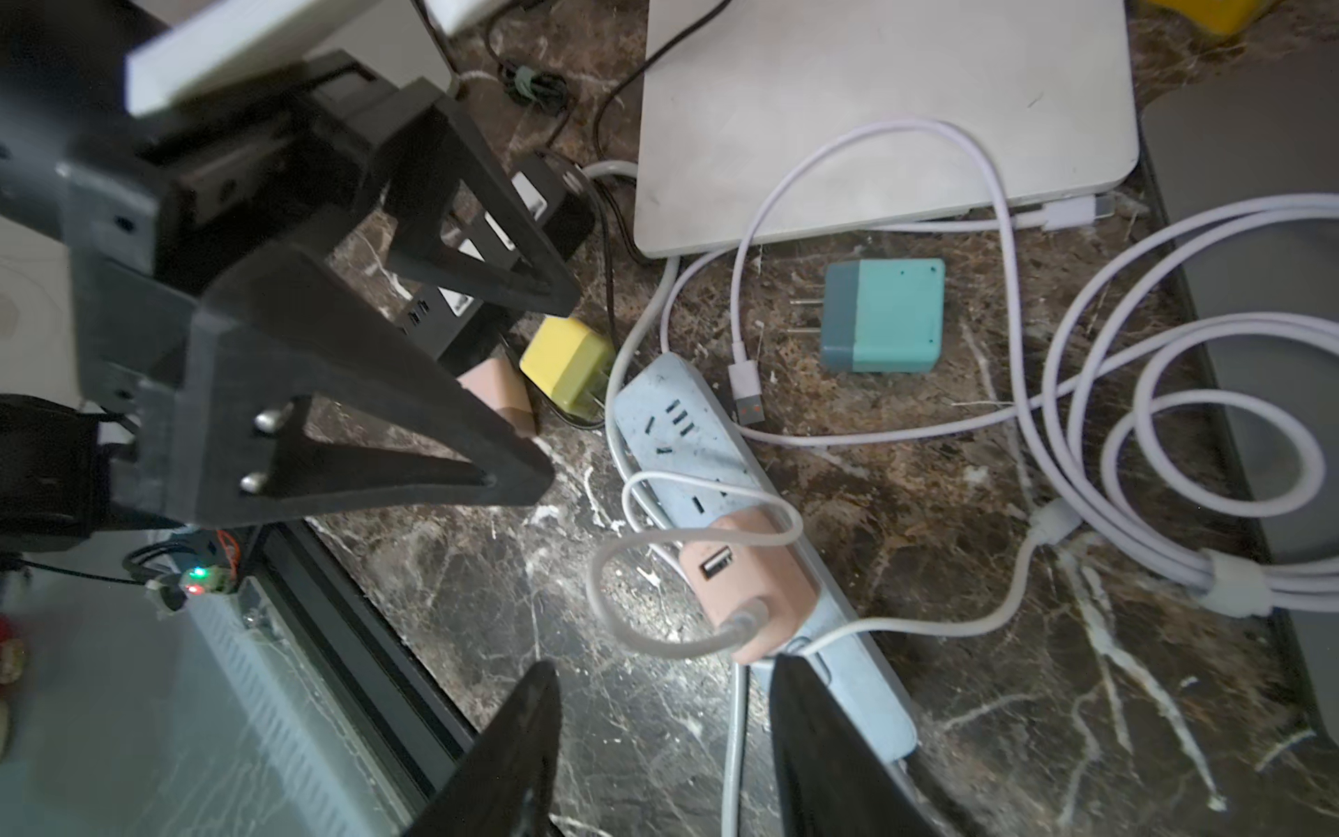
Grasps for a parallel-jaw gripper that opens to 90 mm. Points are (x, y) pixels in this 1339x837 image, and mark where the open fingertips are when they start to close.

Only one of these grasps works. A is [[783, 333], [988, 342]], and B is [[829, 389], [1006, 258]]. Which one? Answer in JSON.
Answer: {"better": "A", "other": "blocked"}

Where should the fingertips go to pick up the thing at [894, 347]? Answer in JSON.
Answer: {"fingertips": [[801, 329], [967, 326]]}

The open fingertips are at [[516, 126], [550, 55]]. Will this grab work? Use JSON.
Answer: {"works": true}

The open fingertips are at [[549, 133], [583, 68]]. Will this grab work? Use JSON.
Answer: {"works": true}

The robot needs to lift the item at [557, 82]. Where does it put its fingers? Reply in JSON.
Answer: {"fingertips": [[517, 114], [545, 66]]}

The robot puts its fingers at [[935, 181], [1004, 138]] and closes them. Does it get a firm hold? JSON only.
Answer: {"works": true}

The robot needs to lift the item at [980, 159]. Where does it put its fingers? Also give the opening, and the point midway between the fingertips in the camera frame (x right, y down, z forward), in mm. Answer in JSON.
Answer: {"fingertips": [[935, 181], [1004, 137]], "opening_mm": 28, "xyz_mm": [127, -100, 196]}

